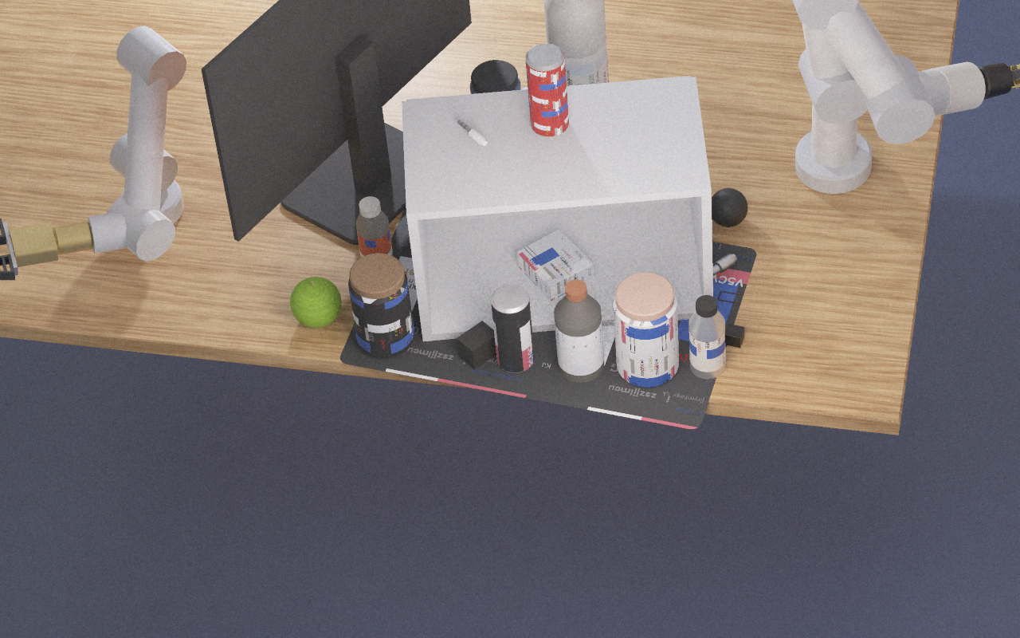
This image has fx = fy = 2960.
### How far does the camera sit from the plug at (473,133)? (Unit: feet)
The depth of the plug at (473,133) is 13.4 feet.

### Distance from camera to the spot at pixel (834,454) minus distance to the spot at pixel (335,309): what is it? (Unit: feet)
The distance from the camera to the spot at pixel (834,454) exceeds that to the spot at pixel (335,309) by 2.5 feet.

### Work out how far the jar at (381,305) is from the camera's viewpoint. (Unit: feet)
The jar at (381,305) sits 13.4 feet from the camera.

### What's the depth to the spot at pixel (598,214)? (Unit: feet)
From the viewpoint of this photo, the spot at pixel (598,214) is 14.2 feet away.

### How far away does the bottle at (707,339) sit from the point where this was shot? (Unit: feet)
The camera sees the bottle at (707,339) at a depth of 13.3 feet.

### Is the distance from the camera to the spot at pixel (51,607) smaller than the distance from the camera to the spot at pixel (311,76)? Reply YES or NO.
NO.

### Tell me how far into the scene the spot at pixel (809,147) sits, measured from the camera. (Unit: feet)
The z-distance from the camera to the spot at pixel (809,147) is 14.3 feet.

